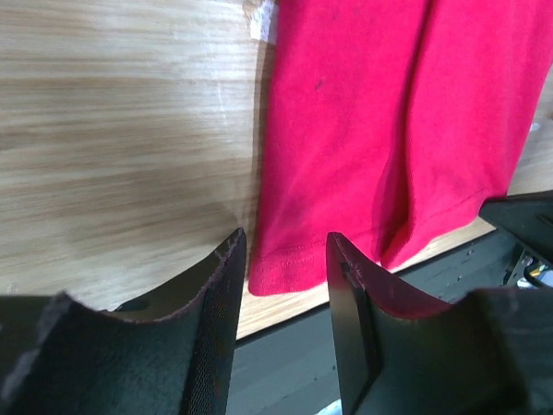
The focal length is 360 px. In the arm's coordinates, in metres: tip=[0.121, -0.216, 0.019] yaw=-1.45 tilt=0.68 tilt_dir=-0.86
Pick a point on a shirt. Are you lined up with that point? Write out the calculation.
Shirt: at (368, 111)
Where the gripper would land if lowered straight down: (278, 231)
Offset right in the picture ≈ 0.049 m
Offset up in the picture ≈ 0.043 m
Picture right, in the arm's axes = (cos(yaw), sin(yaw)) = (cos(-1.45), sin(-1.45)) = (0.121, -0.993)
Picture up, in the arm's axes = (-sin(yaw), cos(yaw)) = (0.993, 0.121)
Move = offset right × picture right + offset up × picture up = 0.049 × (0.121, -0.993) + 0.043 × (0.993, 0.121) = (0.049, -0.043) m
Goal = tip + move = (0.121, -0.216) + (0.049, -0.043) = (0.170, -0.259) m
Distance to move = √(0.049² + (-0.043)²) = 0.065 m
Lined up (within 0.02 m)? 0.065 ≥ 0.02, so no
